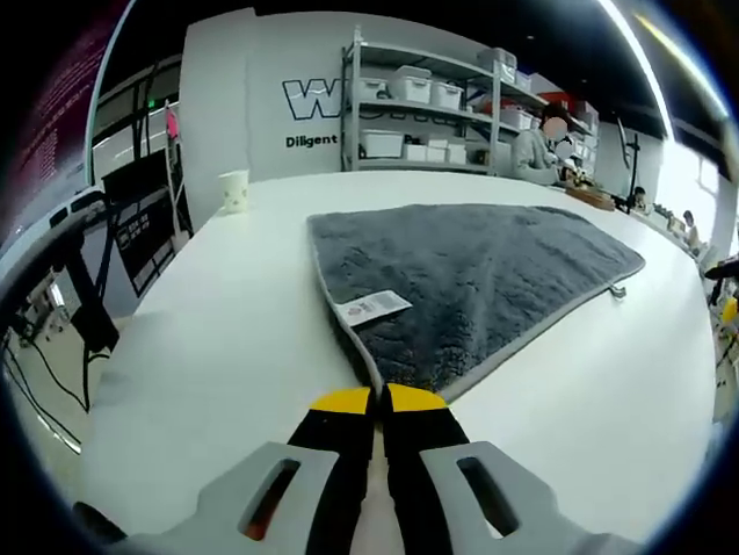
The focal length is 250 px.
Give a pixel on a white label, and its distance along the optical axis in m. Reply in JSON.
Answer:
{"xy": [372, 305], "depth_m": 0.187}

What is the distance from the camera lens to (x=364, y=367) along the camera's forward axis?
145 mm

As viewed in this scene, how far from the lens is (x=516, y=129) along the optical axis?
2.057 m

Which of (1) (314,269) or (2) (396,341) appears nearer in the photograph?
(2) (396,341)

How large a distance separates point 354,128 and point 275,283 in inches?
74.77

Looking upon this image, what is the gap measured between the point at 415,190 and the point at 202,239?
50.7 centimetres

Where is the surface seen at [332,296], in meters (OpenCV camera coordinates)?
(-0.030, 0.016, 0.199)

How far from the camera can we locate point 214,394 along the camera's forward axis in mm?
118

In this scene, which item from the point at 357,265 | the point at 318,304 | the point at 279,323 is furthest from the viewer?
the point at 357,265

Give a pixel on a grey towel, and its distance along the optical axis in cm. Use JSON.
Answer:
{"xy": [475, 278], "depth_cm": 21.9}

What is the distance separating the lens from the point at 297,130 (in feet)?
6.869

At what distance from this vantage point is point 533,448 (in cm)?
8.6

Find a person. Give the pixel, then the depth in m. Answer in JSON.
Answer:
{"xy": [542, 144], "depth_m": 1.129}

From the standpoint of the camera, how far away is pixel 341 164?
94.89 inches

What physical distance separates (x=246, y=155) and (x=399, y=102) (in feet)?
4.936

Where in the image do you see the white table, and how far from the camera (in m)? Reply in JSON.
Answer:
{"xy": [208, 337], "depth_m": 0.160}

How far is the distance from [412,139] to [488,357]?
2.880 metres

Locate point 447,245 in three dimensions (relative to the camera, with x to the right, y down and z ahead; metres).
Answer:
(0.093, -0.038, 0.283)

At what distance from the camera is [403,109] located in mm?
2190

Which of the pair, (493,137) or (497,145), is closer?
(497,145)

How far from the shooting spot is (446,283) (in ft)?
0.689

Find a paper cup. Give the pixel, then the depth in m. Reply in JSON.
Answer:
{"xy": [234, 190], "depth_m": 0.424}
